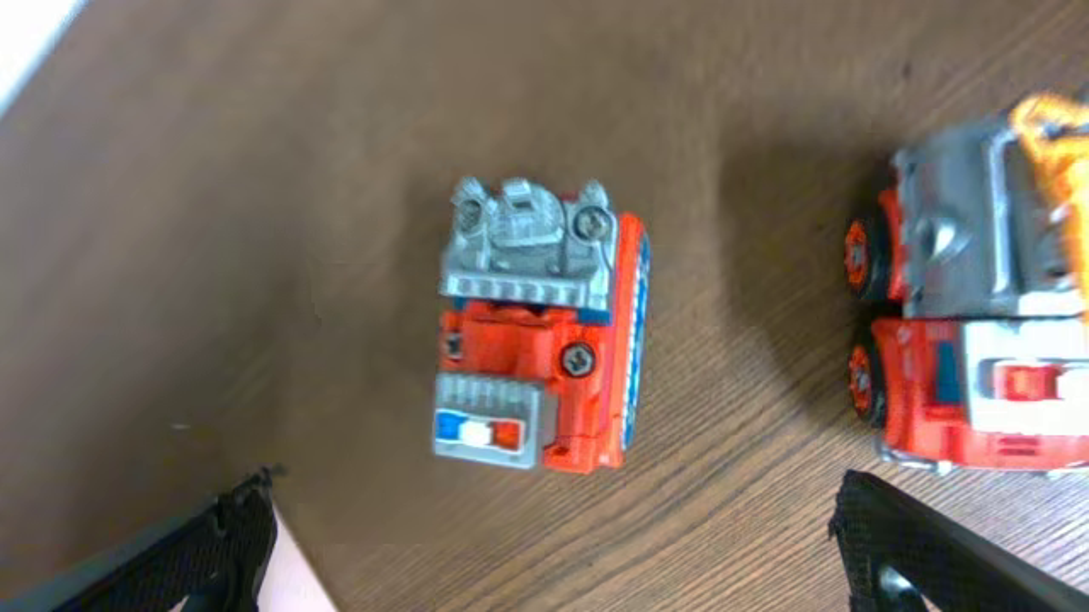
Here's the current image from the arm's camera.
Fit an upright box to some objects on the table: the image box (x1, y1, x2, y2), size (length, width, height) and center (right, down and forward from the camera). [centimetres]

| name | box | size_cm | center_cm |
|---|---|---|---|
| red toy truck | [432, 178, 650, 473] | [8.9, 6.2, 8.5] | [0.1, 0.6, 19.0] |

